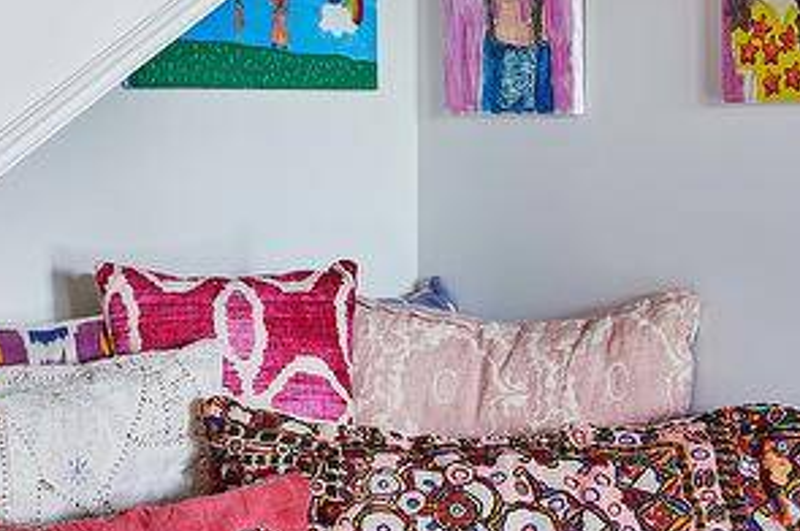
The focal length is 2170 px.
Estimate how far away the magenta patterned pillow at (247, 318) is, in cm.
287.9
